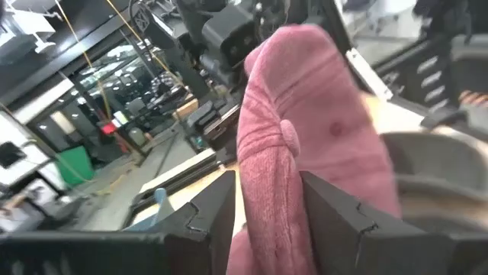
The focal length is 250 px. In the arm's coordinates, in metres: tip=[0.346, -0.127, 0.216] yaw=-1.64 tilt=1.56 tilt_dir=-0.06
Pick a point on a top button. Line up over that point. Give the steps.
Top button: at (289, 136)
Where the gripper would land: (268, 183)
Gap right in the image ~ 0.018 m
Gap up in the image ~ -0.006 m, ignoring height (the point only appears above the landing spot because of the viewpoint)
Image right, in the arm's axes = (cos(yaw), sin(yaw)) = (cos(-1.64), sin(-1.64)) = (-0.069, -0.998)
Image up, in the arm's axes = (-sin(yaw), cos(yaw)) = (0.998, -0.069)
Move = gap right * image right + gap up * image up = 0.018 * (-0.069, -0.998) + (-0.006) * (0.998, -0.069) = (-0.007, -0.018) m
Goal = tip + move = (0.346, -0.127) + (-0.007, -0.018) = (0.339, -0.145) m
Distance to move = sqrt((-0.007)**2 + (-0.018)**2) = 0.019 m
Lined up already (within 0.02 m)? 0.019 < 0.02, so yes
